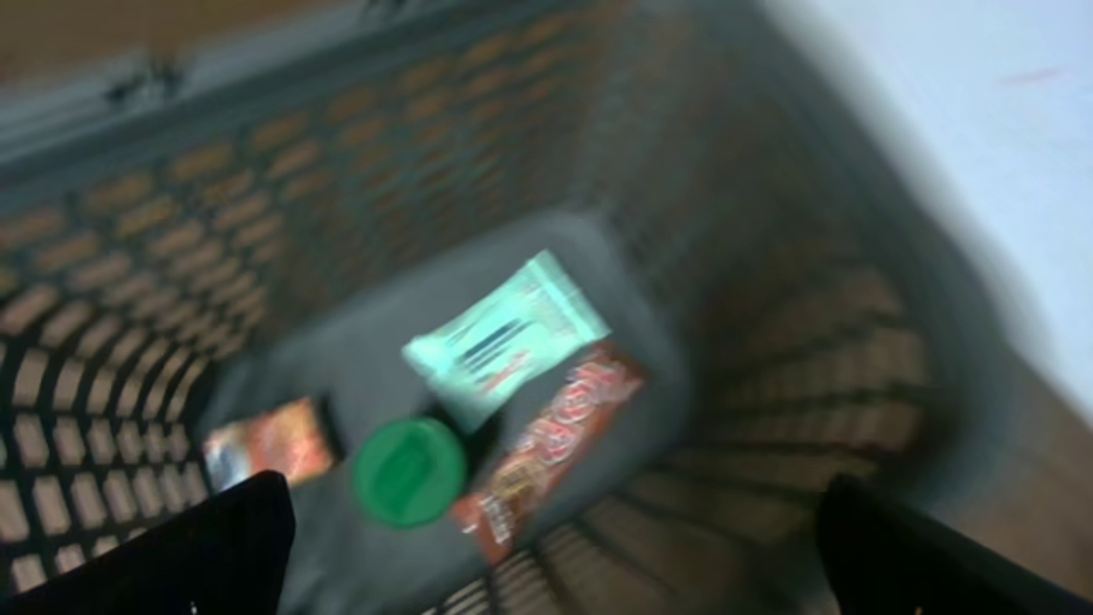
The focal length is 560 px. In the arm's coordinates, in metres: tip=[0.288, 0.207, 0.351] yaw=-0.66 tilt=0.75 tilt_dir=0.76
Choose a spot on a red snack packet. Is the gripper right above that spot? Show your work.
Red snack packet: at (490, 513)
Spot straight below the gripper: (486, 478)
Error right in the image ≈ 0.004 m
Error up in the image ≈ -0.025 m
Image right, in the arm's axes = (cos(yaw), sin(yaw)) = (cos(-0.66), sin(-0.66)) = (0.790, -0.613)
Image up, in the arm's axes = (-sin(yaw), cos(yaw)) = (0.613, 0.790)
Move = error right · image right + error up · image up = 0.004 · (0.790, -0.613) + (-0.025) · (0.613, 0.790) = (-0.012, -0.022) m
Goal = tip + move = (0.288, 0.207) + (-0.012, -0.022) = (0.276, 0.185) m
Distance to move = √((-0.012)² + (-0.022)²) = 0.025 m
Lined up (within 0.02 m)? 0.025 ≥ 0.02, so no
